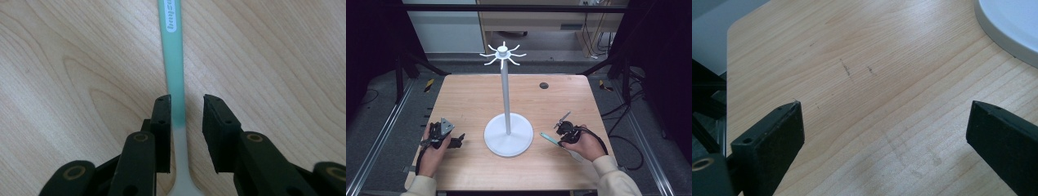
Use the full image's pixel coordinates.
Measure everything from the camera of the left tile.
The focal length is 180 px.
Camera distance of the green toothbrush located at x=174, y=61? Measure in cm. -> Roughly 12.2 centimeters from the viewpoint.
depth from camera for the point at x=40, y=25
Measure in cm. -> Close to 12.0 centimeters.
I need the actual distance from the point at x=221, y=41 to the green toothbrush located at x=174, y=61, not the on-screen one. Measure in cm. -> It's about 3.8 centimeters.
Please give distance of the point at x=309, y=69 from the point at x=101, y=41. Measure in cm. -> Roughly 15.2 centimeters in a straight line.
